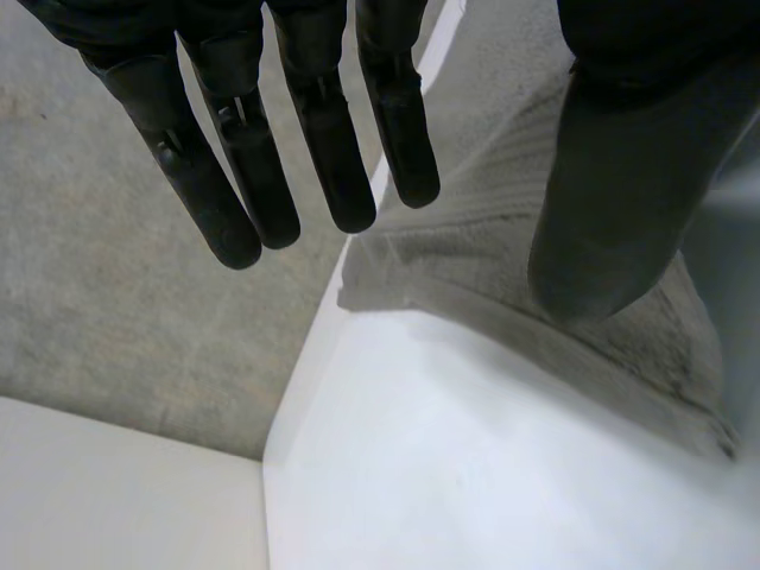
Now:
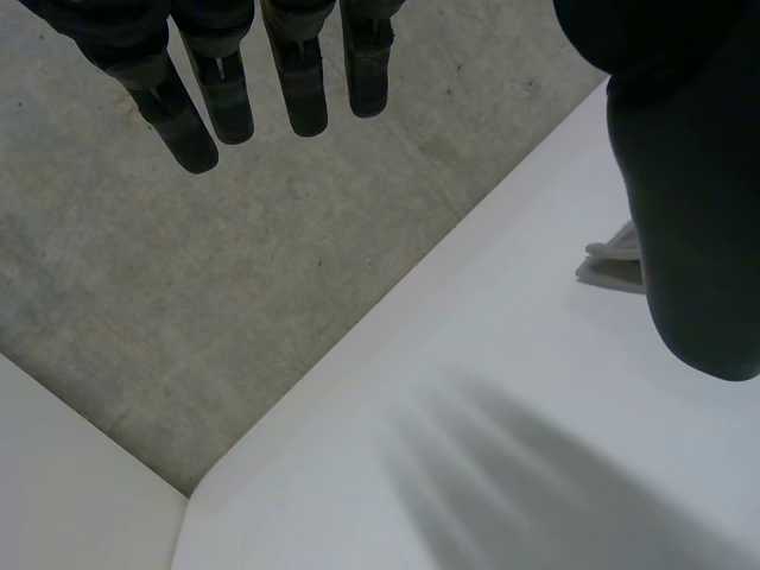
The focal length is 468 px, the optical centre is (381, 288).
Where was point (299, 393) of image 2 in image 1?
[320, 322]
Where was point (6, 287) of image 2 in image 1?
out of view
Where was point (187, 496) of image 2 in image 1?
[259, 460]
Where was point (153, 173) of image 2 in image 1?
[73, 164]
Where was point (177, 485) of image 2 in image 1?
[247, 454]
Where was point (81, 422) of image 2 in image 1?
[126, 432]
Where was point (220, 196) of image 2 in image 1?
[152, 159]
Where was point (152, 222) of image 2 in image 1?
[98, 215]
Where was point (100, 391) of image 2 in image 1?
[131, 398]
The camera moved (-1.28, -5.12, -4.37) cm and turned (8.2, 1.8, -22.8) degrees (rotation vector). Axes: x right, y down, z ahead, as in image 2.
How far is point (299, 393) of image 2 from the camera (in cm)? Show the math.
In image 1: (320, 322)
Lens distortion: small
Corrected for the turn = (320, 322) rotated by (-8.2, -1.8, 22.8) degrees = (282, 359)
Parallax in y = 359 - 393 = -34 px
Pixels from centre = 359 - 288 = 71 px
Depth = (focal length * move down - pixels from centre * move ahead) / parallax = (468 * (-5.12) - 71 * (-4.37)) / (-34) = (-2396.16 - (-310.27)) / (-34) = -2085.89 / (-34) = 61.3 cm
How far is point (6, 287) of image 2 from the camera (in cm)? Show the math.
In image 1: out of view, so can't triangulate
Depth ≈ 56.5 cm
